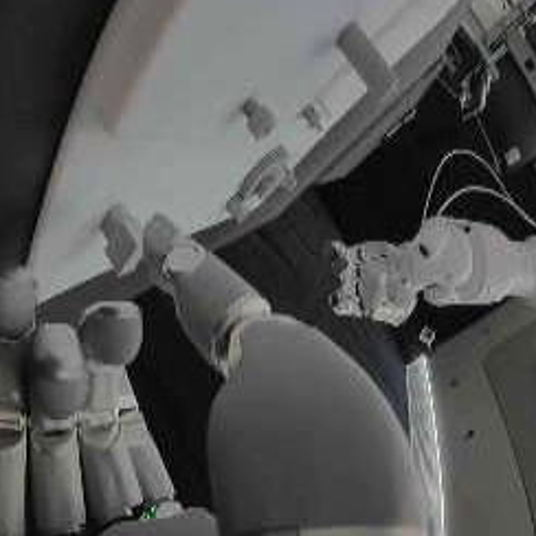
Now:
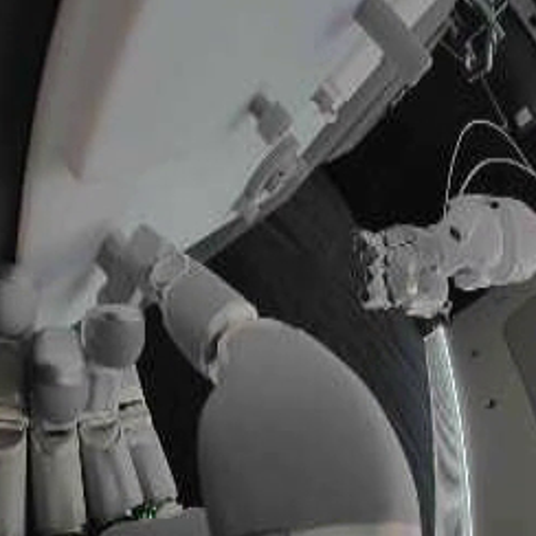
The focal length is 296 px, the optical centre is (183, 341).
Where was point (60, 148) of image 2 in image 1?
[100, 110]
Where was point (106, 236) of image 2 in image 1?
[114, 204]
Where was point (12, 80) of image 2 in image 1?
[71, 52]
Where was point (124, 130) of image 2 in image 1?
[149, 105]
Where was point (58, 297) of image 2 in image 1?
[69, 250]
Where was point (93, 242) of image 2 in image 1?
[101, 208]
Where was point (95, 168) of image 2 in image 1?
[125, 128]
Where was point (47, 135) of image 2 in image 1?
[90, 99]
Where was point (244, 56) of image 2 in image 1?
[242, 64]
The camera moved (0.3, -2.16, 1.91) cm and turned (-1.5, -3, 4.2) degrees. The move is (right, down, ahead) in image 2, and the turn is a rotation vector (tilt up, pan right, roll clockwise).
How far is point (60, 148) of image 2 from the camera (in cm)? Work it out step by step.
Same point in image 1: (100, 110)
Lens distortion: too large to triangulate
Estimated depth ≈ 6.1 cm
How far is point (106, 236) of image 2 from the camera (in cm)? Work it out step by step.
Same point in image 1: (114, 204)
Lens distortion: too large to triangulate
Estimated depth ≈ 12.4 cm
